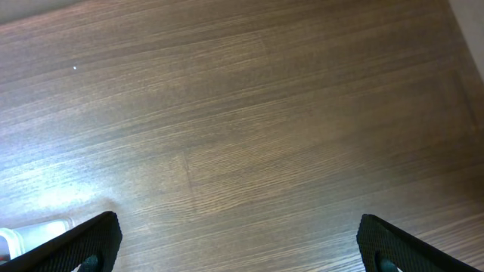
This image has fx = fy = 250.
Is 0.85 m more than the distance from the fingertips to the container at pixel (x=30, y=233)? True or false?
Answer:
true
